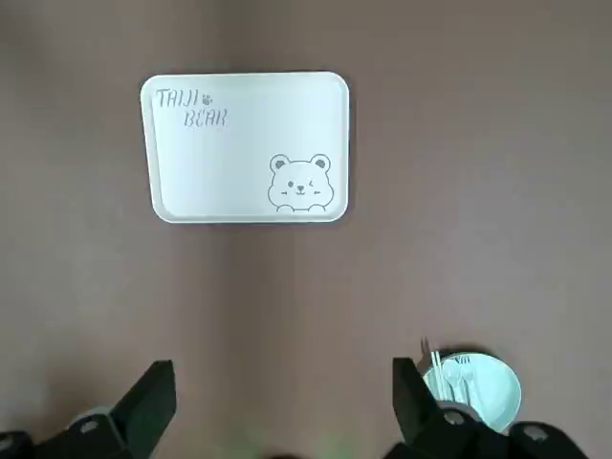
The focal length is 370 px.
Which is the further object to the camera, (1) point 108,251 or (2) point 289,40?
(1) point 108,251

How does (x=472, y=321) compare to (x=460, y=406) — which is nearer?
(x=460, y=406)

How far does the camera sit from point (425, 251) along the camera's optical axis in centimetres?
59.8

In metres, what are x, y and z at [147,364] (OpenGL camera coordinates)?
(-0.287, -0.241, -0.663)

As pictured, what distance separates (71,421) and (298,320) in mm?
484

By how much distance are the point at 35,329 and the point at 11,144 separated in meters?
0.319

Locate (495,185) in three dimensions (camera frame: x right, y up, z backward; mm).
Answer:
(291, 71, -568)

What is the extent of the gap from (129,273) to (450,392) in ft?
1.945

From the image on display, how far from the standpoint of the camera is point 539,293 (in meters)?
0.610

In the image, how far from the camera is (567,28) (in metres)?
0.513

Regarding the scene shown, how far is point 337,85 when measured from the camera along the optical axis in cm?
53.7

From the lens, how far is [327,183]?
574mm

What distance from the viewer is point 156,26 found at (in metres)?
0.527

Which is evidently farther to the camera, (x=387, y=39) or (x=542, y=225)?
(x=542, y=225)

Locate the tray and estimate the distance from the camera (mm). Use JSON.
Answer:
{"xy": [246, 145], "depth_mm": 564}

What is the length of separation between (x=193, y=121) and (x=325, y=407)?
54.3cm

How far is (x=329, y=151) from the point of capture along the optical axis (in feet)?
1.843

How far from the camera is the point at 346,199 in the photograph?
58.0 cm
